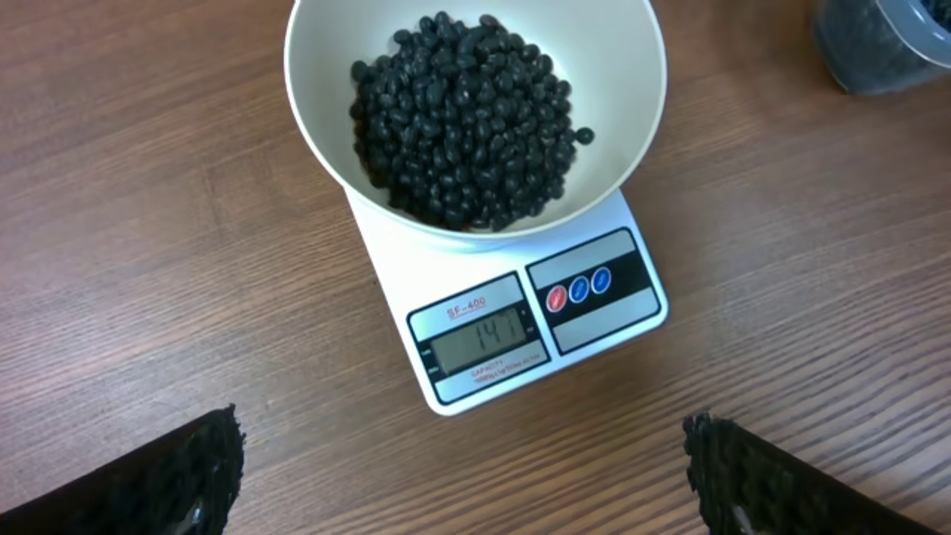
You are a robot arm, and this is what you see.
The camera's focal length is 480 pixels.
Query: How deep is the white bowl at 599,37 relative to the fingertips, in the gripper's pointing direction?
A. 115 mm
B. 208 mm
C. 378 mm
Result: B. 208 mm
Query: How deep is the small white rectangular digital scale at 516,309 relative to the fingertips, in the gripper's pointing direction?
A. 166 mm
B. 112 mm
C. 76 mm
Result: A. 166 mm
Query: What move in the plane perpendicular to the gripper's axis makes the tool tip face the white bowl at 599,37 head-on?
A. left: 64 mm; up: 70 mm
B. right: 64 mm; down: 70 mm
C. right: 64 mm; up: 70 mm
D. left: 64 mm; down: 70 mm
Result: C. right: 64 mm; up: 70 mm
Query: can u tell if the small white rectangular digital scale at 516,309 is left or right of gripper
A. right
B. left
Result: A. right
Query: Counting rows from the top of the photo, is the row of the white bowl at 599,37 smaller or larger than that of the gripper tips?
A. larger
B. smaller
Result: B. smaller
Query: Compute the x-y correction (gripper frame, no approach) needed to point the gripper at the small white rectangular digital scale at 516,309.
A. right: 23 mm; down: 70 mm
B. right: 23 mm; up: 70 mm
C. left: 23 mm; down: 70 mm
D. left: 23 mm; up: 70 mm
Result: A. right: 23 mm; down: 70 mm
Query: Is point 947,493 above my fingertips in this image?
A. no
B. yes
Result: A. no
